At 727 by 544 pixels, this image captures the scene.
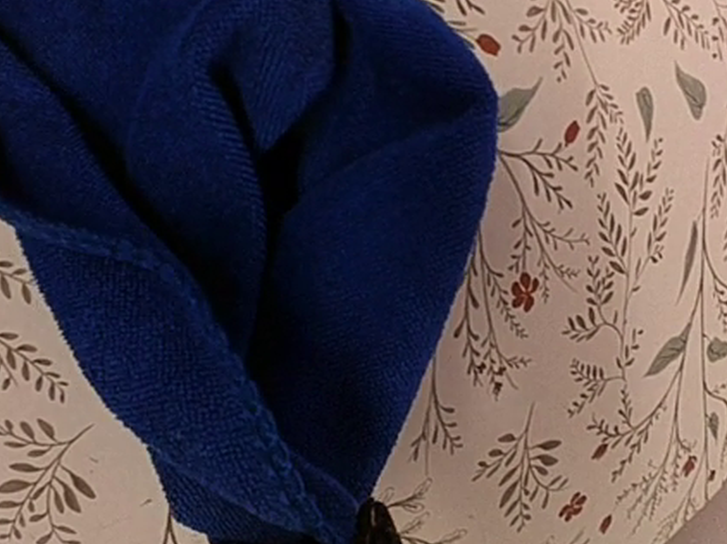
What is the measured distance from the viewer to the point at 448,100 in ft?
0.462

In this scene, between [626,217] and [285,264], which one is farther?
[626,217]

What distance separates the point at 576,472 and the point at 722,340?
4.87 inches

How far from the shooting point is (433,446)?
21.6 cm

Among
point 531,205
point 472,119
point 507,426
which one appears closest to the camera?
point 472,119

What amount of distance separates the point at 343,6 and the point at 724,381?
0.312 meters

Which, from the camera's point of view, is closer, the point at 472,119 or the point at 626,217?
the point at 472,119

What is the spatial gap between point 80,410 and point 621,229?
0.217 m

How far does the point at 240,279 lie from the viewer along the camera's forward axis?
0.423 ft

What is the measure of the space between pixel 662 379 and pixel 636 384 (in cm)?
2.2

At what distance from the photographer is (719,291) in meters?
0.282

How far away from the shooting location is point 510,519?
246 mm

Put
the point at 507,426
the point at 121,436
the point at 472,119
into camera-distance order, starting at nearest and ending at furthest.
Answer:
1. the point at 472,119
2. the point at 121,436
3. the point at 507,426

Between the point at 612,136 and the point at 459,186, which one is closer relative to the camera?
the point at 459,186

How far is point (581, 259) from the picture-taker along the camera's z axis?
0.746ft

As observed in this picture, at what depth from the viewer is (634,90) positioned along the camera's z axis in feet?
0.731

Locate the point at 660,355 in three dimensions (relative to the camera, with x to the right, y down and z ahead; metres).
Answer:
(0.149, 0.044, 0.268)

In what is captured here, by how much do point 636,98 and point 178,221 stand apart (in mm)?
196

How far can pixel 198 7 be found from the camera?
0.120 metres

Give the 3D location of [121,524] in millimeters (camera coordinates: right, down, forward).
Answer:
(-79, 85, 171)

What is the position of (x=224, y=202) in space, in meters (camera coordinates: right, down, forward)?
(-0.031, -0.015, 0.127)

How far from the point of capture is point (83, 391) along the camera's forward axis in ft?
0.517

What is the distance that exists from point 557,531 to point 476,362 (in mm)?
122
